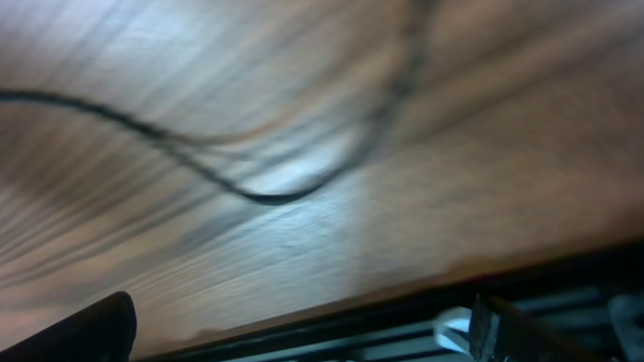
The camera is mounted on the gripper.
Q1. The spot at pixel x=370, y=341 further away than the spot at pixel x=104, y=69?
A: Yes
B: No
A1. A

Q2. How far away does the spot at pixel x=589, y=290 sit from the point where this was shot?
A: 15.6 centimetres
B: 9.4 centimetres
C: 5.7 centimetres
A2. A

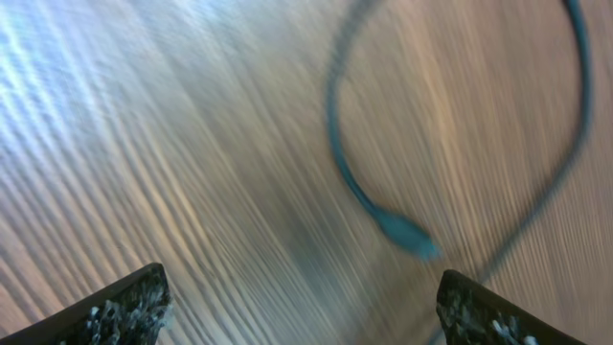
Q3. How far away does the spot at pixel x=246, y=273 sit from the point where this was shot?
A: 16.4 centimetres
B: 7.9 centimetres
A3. A

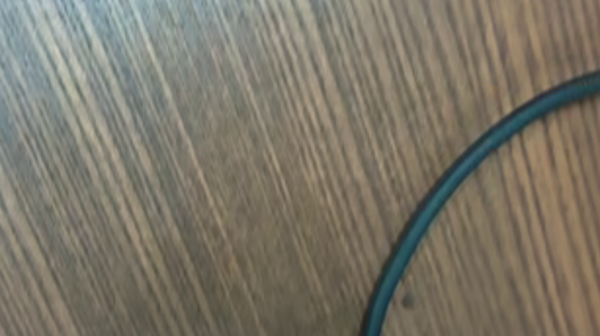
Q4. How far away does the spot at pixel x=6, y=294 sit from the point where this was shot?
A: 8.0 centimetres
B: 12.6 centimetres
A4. B

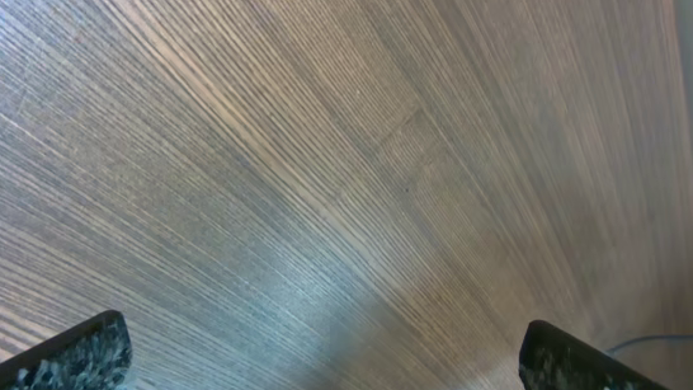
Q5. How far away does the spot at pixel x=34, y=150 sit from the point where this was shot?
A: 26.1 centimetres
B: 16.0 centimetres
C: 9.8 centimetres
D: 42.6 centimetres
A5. B

